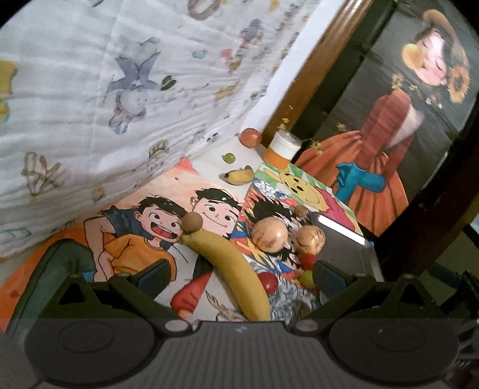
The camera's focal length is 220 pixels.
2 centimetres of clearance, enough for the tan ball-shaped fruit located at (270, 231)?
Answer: no
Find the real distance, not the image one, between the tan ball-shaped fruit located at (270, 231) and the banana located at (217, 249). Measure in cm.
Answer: about 9.6 centimetres
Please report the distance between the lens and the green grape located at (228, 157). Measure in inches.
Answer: about 19.8 inches
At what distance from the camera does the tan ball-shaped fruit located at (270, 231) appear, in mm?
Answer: about 309 millimetres
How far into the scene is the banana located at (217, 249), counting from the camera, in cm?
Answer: about 24.1 centimetres
